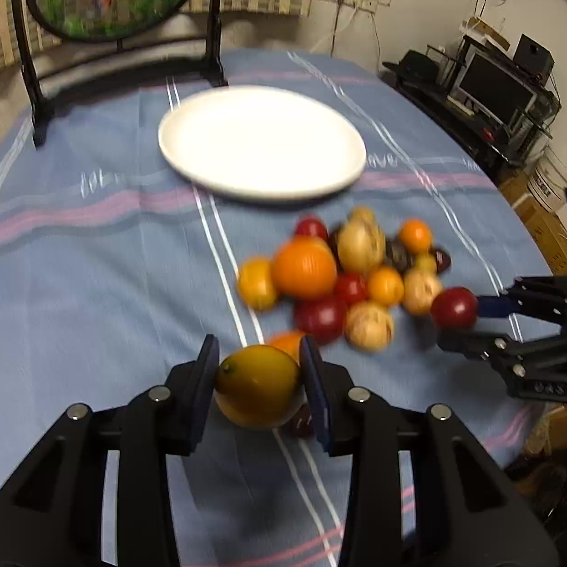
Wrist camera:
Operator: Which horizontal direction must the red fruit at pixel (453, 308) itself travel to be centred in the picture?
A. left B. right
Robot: A.
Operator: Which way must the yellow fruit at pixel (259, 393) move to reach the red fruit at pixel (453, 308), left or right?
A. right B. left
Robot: A.
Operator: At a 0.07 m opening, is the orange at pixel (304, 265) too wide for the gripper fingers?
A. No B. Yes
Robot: A.
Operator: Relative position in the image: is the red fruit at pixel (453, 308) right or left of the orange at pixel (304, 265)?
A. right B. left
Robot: A.
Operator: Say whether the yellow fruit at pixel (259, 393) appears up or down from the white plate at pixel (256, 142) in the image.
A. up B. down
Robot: B.
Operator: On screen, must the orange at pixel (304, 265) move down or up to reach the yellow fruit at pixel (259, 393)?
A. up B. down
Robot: B.
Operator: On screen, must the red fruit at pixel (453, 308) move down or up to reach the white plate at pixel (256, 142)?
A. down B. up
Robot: B.
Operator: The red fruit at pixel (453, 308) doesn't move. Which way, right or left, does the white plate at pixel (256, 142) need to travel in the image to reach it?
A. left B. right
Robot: B.
